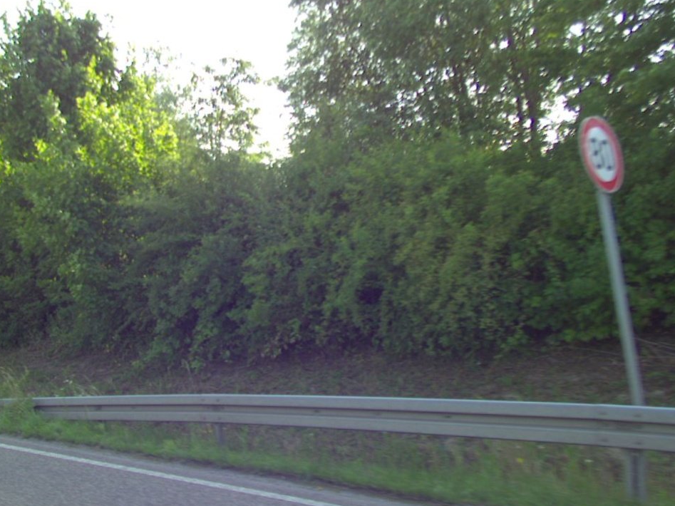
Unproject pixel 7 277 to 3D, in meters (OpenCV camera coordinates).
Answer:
(-8.39, 0.55, 17.04)

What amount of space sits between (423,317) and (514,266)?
161 cm

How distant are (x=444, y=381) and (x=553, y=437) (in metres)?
4.27

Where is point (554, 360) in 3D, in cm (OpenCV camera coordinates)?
(278, 140, 997)

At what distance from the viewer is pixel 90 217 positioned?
14161 millimetres

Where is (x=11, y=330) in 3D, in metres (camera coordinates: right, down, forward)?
(-7.85, 1.78, 16.10)

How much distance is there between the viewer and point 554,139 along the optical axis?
433 inches

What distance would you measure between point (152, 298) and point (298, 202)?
3214 millimetres

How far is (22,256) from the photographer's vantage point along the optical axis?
16078 millimetres

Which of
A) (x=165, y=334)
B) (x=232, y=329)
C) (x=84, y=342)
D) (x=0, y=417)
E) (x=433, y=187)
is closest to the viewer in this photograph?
(x=0, y=417)

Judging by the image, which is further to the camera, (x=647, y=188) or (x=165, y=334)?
(x=165, y=334)

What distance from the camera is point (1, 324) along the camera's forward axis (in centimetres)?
1636

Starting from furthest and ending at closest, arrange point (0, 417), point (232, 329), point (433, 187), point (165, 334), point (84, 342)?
point (84, 342) > point (165, 334) > point (232, 329) > point (433, 187) > point (0, 417)

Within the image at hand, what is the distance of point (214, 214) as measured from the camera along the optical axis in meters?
12.7

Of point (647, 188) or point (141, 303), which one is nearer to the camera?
point (647, 188)

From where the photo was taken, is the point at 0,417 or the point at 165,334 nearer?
the point at 0,417

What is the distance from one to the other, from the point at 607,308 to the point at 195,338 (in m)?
7.06

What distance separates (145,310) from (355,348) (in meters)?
4.13

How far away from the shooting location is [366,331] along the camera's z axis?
11.6 meters

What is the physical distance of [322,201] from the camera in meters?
12.2

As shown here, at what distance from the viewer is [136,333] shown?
45.1 feet

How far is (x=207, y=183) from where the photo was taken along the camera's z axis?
14.6 m

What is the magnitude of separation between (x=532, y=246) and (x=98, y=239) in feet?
26.4
